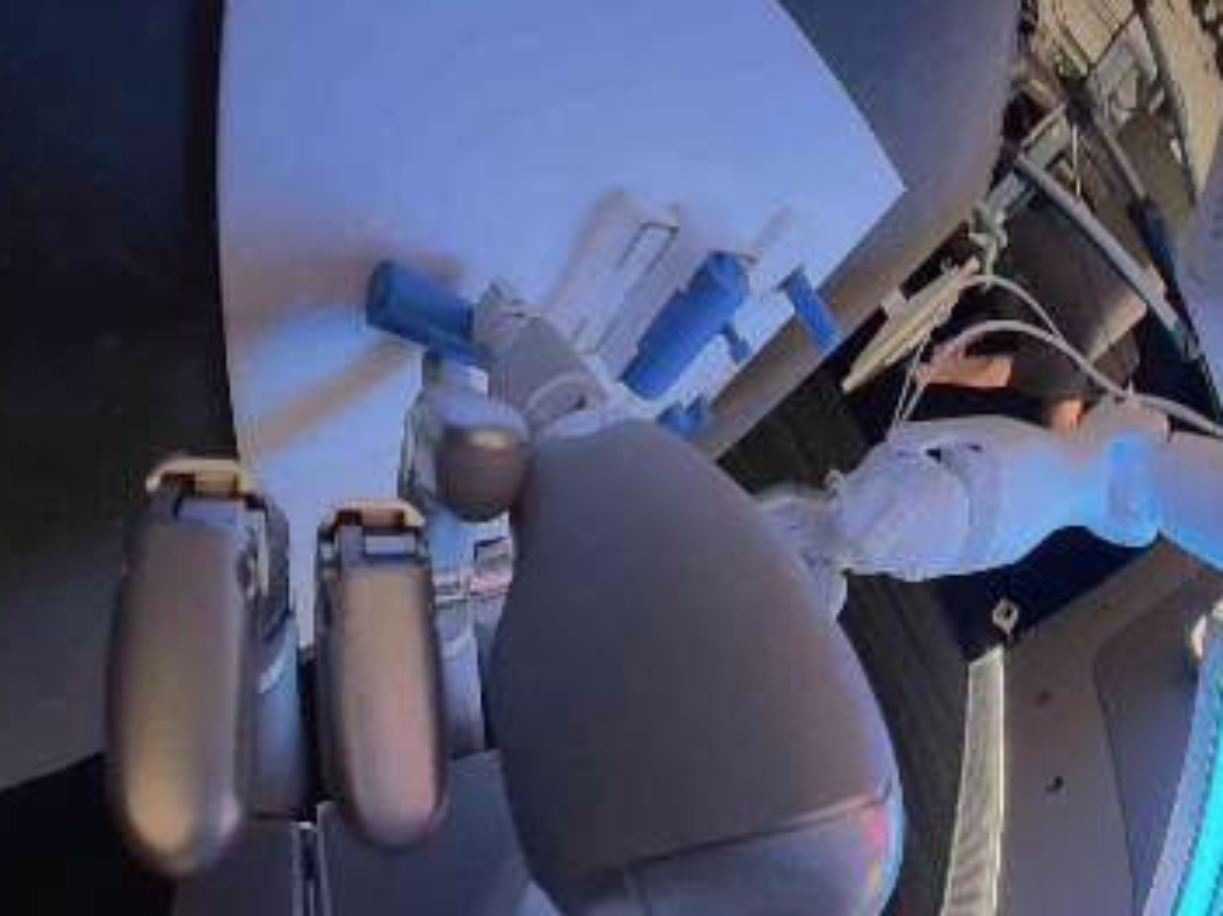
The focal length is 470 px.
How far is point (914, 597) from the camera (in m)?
1.819
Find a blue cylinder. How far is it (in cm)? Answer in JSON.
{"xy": [716, 294], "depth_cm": 16.5}
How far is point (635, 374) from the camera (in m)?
0.199
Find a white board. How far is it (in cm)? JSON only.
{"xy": [465, 15], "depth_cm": 7.4}
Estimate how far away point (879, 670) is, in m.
1.446
